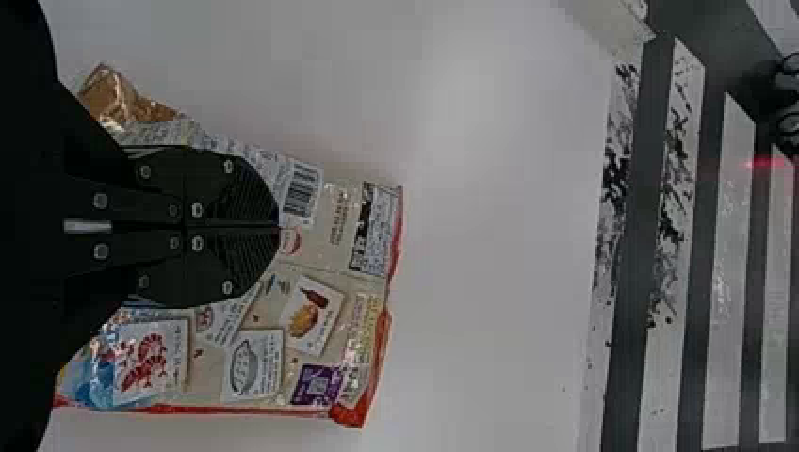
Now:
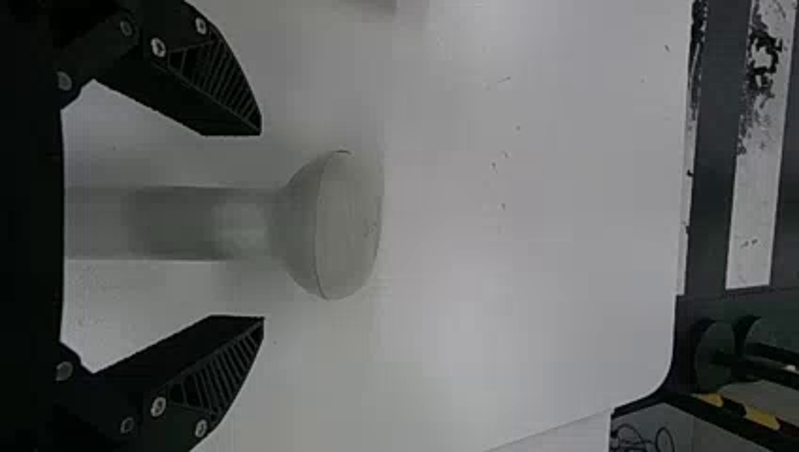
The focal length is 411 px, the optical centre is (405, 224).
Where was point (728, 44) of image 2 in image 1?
[642, 232]
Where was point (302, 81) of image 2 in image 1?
out of view
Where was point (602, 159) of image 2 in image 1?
out of view
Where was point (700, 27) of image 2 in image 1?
[620, 217]
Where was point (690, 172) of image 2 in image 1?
[608, 342]
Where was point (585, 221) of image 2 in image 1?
out of view
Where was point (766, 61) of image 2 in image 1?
[671, 248]
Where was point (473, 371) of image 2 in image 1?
out of view
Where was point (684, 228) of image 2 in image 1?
[600, 394]
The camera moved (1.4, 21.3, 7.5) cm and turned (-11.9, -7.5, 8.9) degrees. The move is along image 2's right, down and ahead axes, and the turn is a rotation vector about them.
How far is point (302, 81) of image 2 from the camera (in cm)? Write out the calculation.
In image 1: out of view, so can't triangulate
Estimated depth ≈ 22.1 cm
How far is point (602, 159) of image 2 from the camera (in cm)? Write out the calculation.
In image 1: out of view, so can't triangulate
Estimated depth ≈ 33.2 cm
